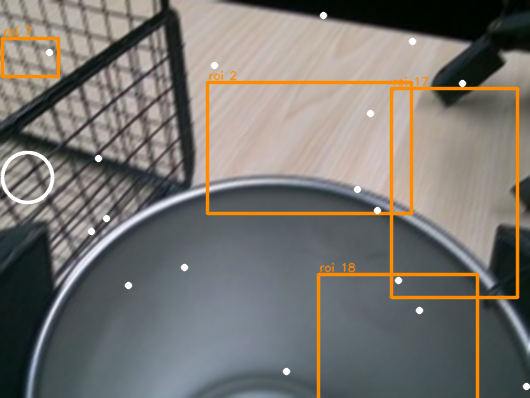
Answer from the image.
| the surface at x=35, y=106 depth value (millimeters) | 131 |
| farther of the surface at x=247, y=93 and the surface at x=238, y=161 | surface at x=247, y=93 |
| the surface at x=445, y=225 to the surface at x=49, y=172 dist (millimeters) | 214 |
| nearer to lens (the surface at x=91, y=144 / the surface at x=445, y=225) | surface at x=445, y=225 |
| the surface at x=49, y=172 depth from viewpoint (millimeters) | 264 |
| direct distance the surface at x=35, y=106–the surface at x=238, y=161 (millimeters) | 151 |
